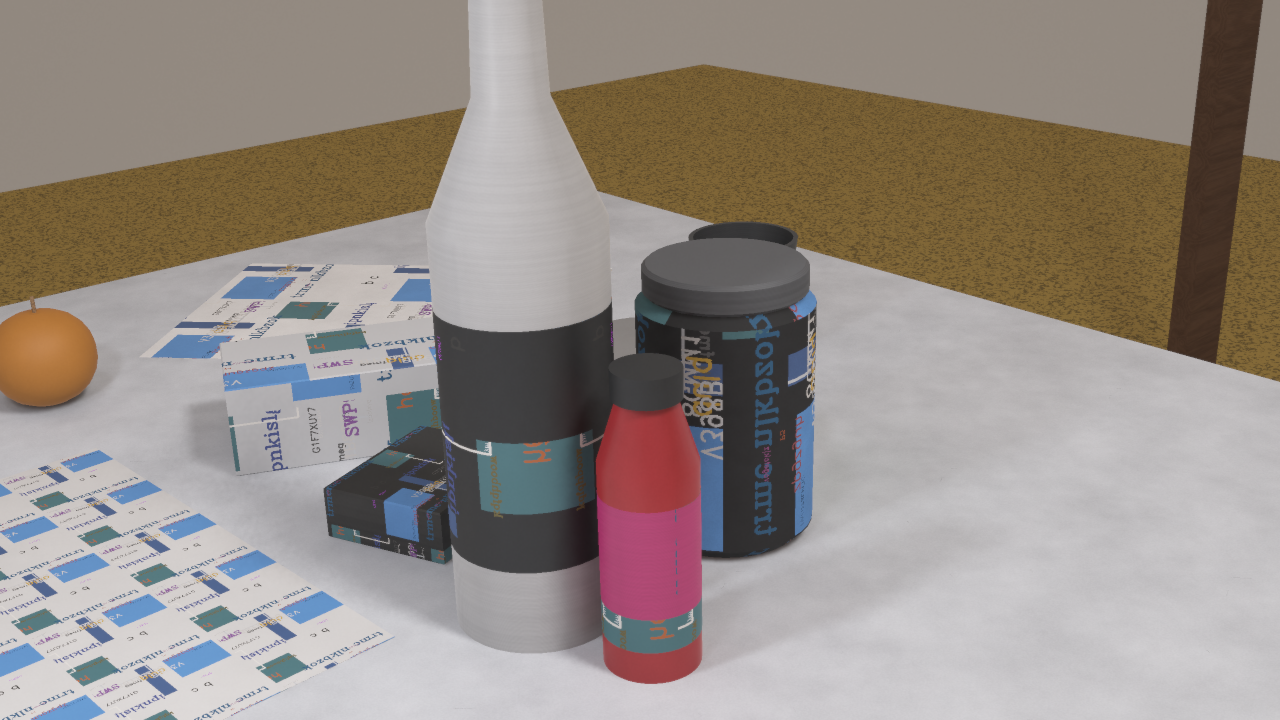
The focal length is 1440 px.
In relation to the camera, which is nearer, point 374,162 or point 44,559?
point 44,559

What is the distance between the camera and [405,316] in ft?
3.44

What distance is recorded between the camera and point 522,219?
564mm

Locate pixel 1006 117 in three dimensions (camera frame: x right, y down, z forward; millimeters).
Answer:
(1464, -969, 5767)

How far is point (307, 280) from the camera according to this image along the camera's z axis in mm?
1132

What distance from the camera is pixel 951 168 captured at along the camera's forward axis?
502.0 cm

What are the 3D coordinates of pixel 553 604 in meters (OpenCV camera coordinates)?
(-0.037, 0.106, 0.624)

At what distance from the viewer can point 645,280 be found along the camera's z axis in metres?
0.68

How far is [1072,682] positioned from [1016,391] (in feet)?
1.04

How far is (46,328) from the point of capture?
881 millimetres

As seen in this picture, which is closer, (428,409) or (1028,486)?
(1028,486)

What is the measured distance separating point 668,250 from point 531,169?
6.09 inches

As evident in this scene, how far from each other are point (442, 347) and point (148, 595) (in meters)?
0.21

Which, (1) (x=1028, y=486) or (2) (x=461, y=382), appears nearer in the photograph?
(2) (x=461, y=382)

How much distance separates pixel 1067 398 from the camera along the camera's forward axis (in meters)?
0.88

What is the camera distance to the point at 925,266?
4.00 metres

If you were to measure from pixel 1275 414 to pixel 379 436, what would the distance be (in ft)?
1.72

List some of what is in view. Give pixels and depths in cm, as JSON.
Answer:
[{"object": "box", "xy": [328, 393], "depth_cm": 80.4}, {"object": "bottle", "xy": [649, 524], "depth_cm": 58.0}]
